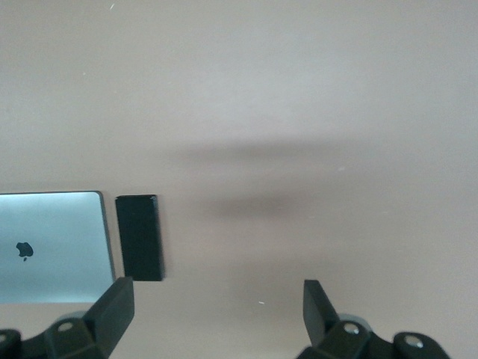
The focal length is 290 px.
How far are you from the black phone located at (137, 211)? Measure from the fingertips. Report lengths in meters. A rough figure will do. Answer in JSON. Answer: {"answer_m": 0.37}
